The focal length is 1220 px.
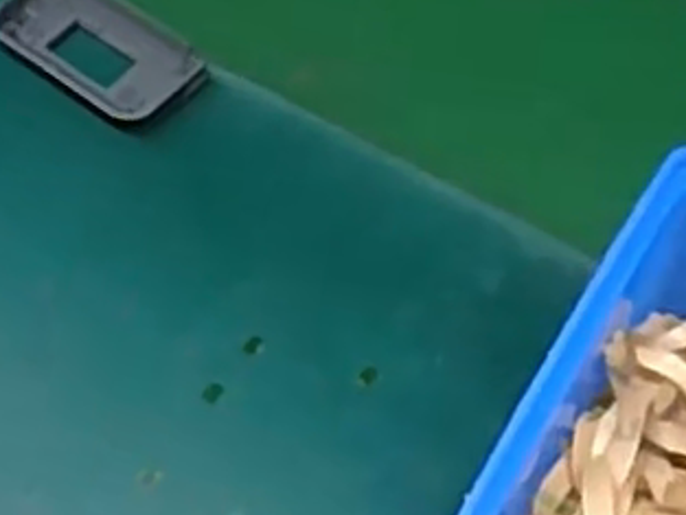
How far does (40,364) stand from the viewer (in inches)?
13.25

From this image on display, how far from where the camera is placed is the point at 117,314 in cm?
34.5

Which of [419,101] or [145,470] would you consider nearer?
[145,470]

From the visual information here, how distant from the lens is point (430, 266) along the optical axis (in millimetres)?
352

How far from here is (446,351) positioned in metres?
0.339

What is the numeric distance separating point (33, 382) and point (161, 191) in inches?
2.80

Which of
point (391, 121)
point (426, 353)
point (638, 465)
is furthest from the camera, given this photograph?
point (391, 121)

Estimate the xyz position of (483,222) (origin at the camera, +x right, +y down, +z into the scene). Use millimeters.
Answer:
(39, -10, 360)

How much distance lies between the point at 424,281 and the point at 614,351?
6.7 centimetres

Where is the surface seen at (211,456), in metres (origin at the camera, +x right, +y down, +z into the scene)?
(-0.034, 0.052, 0.320)

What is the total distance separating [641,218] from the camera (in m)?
0.286

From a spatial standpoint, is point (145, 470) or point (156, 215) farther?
point (156, 215)

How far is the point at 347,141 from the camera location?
0.374 metres

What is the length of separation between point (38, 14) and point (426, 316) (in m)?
0.168

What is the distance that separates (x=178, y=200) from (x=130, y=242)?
0.064 feet

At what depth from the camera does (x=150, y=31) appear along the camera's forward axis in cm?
39.6

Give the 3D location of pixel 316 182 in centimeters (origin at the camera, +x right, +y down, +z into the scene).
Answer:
(-0.8, -2.2, 36.5)

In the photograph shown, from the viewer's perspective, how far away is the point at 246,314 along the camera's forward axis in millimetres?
343

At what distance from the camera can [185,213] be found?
362 millimetres

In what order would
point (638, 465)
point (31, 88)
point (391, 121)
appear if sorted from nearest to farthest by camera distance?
point (638, 465)
point (31, 88)
point (391, 121)

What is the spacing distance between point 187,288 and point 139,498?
64mm

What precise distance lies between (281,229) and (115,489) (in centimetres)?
9.0

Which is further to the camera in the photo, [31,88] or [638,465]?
[31,88]
